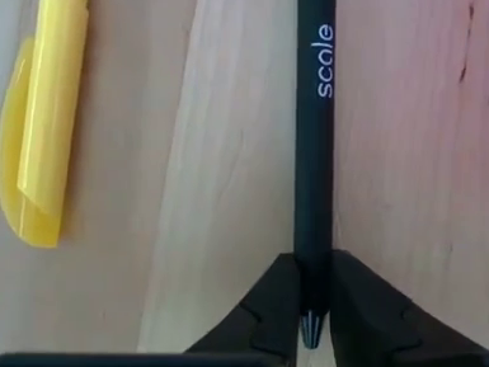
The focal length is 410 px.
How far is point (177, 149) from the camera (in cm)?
10.4
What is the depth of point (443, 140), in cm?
10.1
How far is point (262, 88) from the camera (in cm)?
10.2
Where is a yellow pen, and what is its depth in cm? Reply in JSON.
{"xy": [48, 108], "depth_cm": 9.9}
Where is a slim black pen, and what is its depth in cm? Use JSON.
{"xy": [314, 133], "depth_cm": 9.7}
